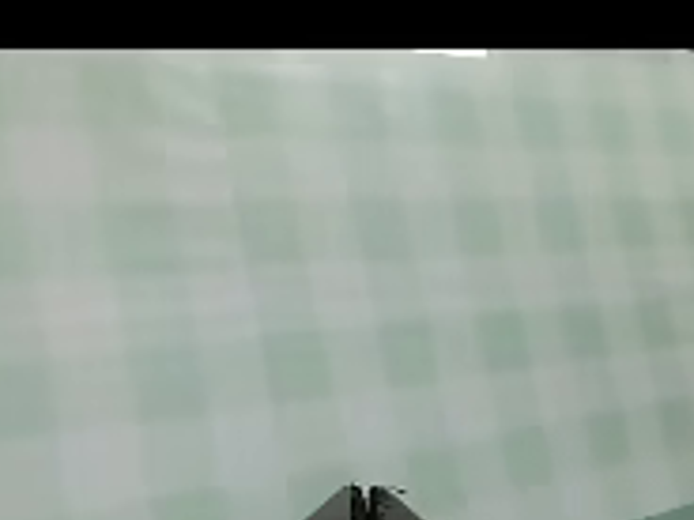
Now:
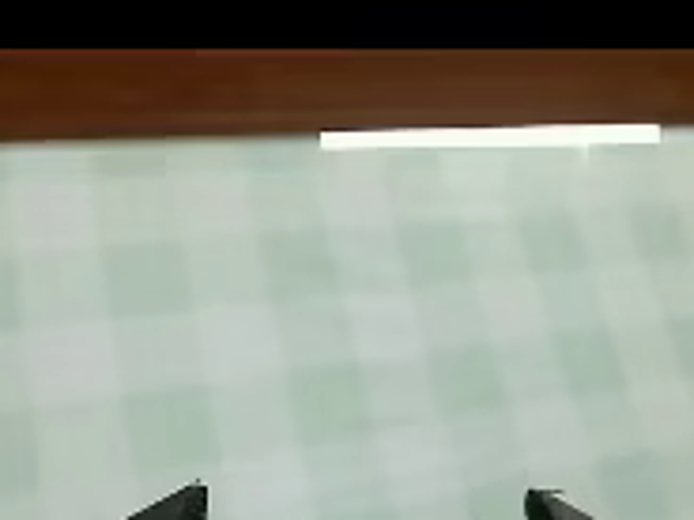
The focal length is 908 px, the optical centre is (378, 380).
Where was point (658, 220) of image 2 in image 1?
[461, 114]
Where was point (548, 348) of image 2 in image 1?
[351, 214]
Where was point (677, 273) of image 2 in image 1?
[471, 164]
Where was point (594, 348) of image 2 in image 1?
[391, 220]
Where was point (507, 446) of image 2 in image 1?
[305, 296]
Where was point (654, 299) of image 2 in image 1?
[449, 184]
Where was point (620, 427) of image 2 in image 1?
[407, 292]
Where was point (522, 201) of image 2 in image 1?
[340, 77]
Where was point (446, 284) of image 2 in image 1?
[263, 143]
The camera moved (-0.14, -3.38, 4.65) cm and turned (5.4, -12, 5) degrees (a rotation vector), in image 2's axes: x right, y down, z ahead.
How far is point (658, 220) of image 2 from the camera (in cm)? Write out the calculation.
In image 1: (461, 114)
Lens distortion: small
Without the rotation = (461, 114) rotated by (-5.4, 12, -5) degrees = (634, 182)
Shift in y = 182 - 220 = -38 px
Pixels from centre = 182 - 380 = -198 px
Depth = (focal length * move down - pixels from centre * move ahead) / shift = (908 * (-3.38) - (-198) * 4.65) / (-38) = (-3069.04 - (-920.7)) / (-38) = -2148.34 / (-38) = 56.5 cm
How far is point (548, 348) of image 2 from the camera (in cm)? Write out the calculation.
In image 1: (351, 214)
Lens distortion: small
Without the rotation = (351, 214) rotated by (-5.4, 12, -5) degrees = (531, 294)
Shift in y = 294 - 348 = -54 px
Pixels from centre = 294 - 380 = -86 px
Depth = (focal length * move down - pixels from centre * move ahead) / shift = (908 * (-3.38) - (-86) * 4.65) / (-54) = (-3069.04 - (-399.9)) / (-54) = -2669.14 / (-54) = 49.4 cm
